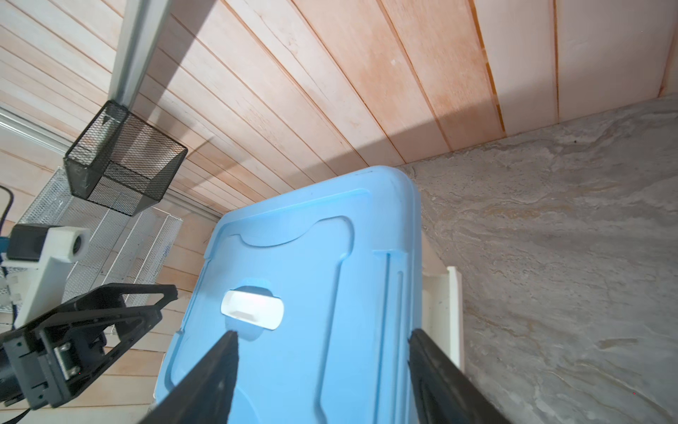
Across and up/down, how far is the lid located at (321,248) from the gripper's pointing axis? 0.001 metres to the right, then 0.033 metres down.
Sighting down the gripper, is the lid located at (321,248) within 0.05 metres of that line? Yep.
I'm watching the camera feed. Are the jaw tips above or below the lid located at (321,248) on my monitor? Below.
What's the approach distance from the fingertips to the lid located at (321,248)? 0.105 metres.
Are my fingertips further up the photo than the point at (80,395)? Yep.
